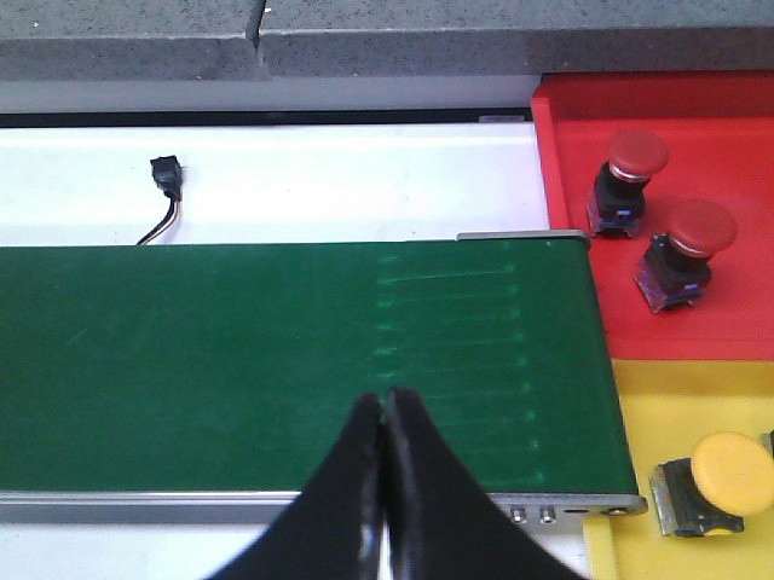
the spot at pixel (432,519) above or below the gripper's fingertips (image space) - Below
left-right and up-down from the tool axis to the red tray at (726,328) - Right 21.8 centimeters and down 9.7 centimeters
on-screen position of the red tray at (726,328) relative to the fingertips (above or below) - Above
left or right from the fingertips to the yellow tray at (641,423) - Right
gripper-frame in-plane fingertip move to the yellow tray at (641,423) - Right 15.1 centimeters and down 13.9 centimeters
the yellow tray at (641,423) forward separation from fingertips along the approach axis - 21.0 centimeters
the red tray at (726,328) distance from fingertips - 35.1 centimeters
